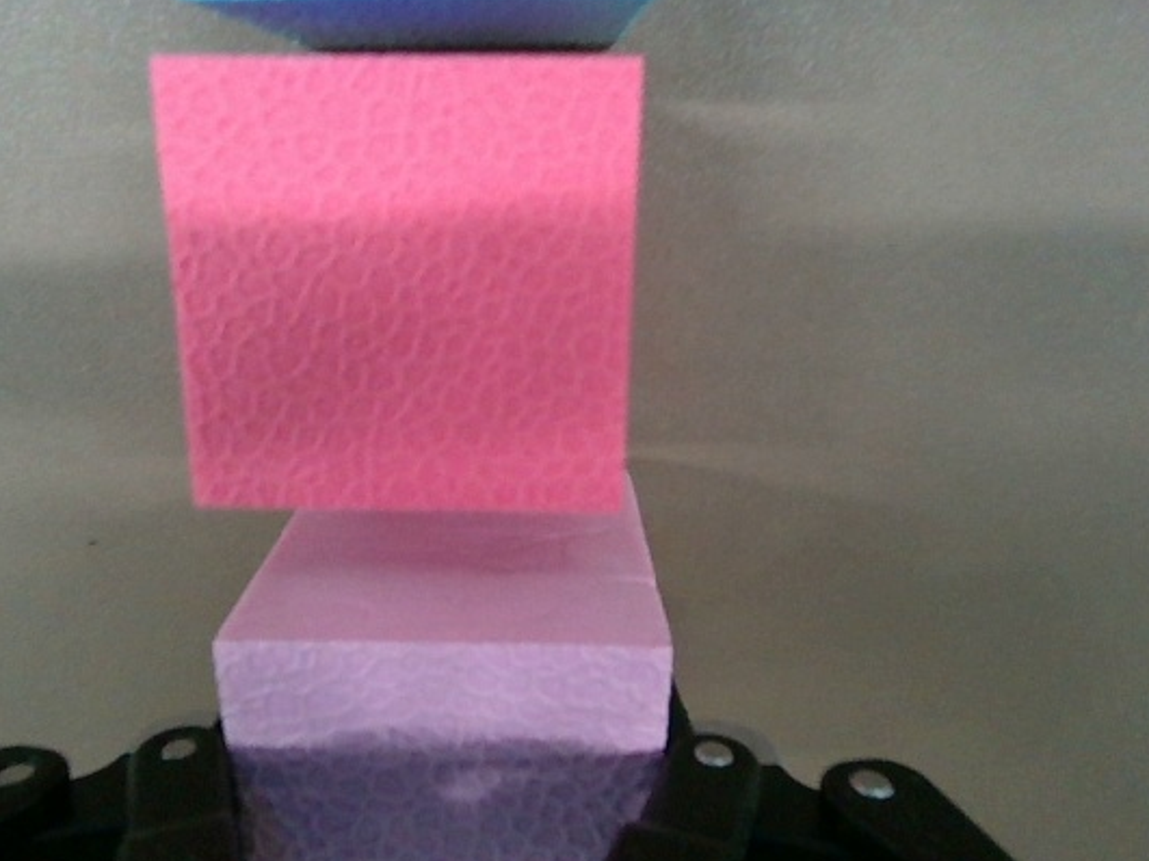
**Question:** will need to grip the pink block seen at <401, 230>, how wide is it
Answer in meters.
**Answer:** 0.055 m

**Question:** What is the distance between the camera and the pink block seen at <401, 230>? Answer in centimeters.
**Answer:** 10.0 cm

